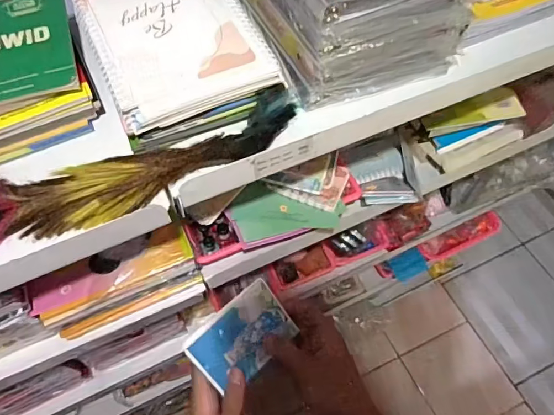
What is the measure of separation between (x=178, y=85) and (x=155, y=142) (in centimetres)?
6.2

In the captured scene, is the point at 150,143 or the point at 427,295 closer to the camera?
the point at 150,143

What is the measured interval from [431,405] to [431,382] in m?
0.08

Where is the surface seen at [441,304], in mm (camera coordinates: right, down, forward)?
(615, 366, 1635)

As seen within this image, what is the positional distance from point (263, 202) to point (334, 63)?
23.4 centimetres

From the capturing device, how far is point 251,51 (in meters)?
0.42

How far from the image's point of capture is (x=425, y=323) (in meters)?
1.60

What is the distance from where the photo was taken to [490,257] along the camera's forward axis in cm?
180.2

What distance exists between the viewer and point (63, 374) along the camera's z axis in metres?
0.79

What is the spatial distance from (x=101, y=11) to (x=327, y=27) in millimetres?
240

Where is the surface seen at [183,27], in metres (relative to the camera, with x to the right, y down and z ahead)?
(-0.096, -0.185, 0.429)

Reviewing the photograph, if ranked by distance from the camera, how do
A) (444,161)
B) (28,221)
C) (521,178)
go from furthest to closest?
(521,178) → (444,161) → (28,221)

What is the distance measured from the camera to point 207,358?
0.41m

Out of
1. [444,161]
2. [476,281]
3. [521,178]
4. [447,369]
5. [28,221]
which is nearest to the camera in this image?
[28,221]

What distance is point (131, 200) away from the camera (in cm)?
39.1

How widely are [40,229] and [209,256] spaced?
0.24 metres

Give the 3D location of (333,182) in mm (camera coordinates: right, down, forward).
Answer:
(81, -36, 616)

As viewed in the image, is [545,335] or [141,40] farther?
[545,335]

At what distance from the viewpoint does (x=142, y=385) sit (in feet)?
3.52

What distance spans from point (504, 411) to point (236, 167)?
155.7 centimetres

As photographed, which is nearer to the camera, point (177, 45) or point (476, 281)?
point (177, 45)

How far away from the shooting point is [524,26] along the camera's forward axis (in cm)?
53.7

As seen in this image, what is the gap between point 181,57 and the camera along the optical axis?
406 millimetres
